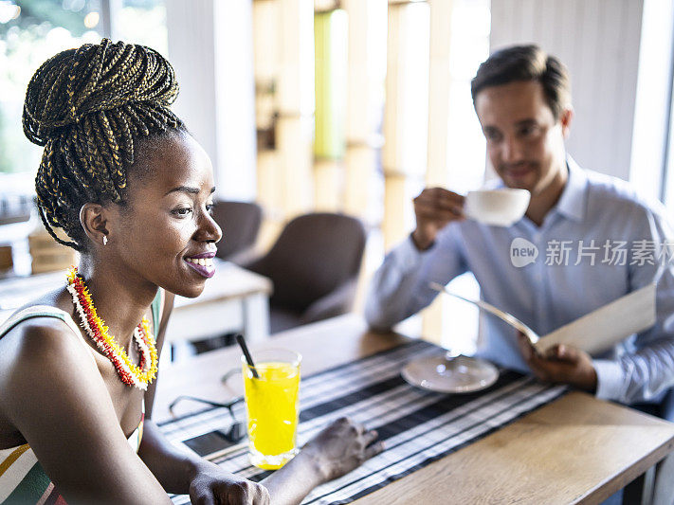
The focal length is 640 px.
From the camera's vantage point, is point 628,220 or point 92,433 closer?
point 92,433

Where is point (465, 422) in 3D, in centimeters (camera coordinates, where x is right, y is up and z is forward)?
(21, -28, 104)

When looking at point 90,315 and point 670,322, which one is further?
point 670,322

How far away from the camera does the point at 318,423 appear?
40.7 inches

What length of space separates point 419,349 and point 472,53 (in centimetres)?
150

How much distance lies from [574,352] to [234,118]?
3067mm

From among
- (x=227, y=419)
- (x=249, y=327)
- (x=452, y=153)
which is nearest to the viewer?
(x=227, y=419)

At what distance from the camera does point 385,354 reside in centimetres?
133

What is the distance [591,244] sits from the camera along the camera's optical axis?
1.32 meters

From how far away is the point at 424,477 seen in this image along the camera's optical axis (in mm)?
876

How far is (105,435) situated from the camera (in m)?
0.64

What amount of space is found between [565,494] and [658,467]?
0.34 meters

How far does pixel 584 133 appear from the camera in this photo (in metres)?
1.89

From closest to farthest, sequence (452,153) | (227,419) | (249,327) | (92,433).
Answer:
(92,433), (227,419), (249,327), (452,153)

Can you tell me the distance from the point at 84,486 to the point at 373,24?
279 cm

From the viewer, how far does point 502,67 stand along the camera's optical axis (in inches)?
53.2

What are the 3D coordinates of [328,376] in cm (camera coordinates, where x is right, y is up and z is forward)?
(-2, -24, 122)

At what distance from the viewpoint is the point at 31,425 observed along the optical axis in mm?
626

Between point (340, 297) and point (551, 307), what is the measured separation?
91cm

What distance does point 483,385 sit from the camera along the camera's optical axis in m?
1.16

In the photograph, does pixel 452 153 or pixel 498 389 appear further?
pixel 452 153

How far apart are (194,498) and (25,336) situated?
0.95 feet

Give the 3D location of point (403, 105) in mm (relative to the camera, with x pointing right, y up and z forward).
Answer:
(301, 666, 2900)
